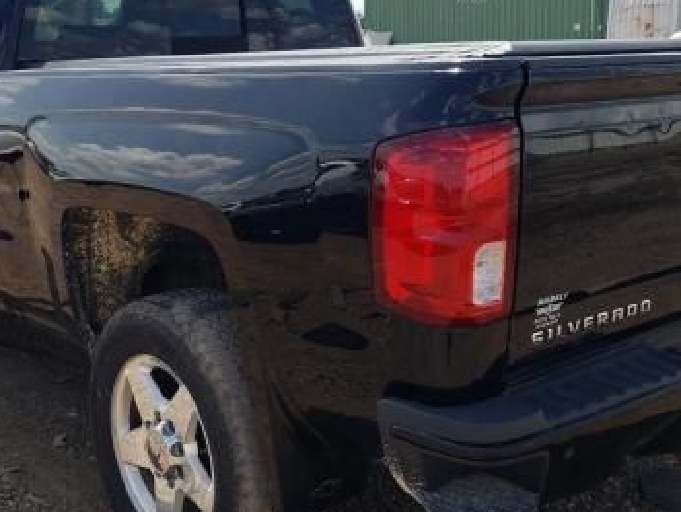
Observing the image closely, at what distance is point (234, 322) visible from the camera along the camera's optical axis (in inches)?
102

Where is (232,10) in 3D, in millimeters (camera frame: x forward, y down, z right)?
(4142, -1045, -463)

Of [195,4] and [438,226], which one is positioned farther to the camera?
[195,4]

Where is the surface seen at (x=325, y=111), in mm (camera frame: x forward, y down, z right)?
(2166, -320, -34)

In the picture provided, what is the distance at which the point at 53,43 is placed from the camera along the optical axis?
142 inches

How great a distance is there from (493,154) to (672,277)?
0.78 meters

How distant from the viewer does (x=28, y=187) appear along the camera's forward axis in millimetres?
3253

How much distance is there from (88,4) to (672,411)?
2.62 meters

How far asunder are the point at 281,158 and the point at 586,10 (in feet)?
82.0

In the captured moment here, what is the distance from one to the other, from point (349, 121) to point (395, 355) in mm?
517

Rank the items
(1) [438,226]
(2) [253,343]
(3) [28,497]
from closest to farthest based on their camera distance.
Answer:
(1) [438,226], (2) [253,343], (3) [28,497]

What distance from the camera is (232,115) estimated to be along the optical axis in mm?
2408

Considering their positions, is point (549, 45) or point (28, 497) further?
point (28, 497)

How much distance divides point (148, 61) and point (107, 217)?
0.50 metres

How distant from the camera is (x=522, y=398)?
211 cm

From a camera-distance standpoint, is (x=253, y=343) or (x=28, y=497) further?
(x=28, y=497)

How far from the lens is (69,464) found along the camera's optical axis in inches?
148

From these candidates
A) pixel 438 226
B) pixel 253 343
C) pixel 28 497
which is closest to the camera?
pixel 438 226

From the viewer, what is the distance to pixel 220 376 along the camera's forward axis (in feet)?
8.21

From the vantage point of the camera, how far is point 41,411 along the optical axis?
4278mm

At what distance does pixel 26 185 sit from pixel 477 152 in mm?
1876

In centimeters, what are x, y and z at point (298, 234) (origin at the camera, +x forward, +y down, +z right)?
(222, -5, -10)

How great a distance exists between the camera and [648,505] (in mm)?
3391
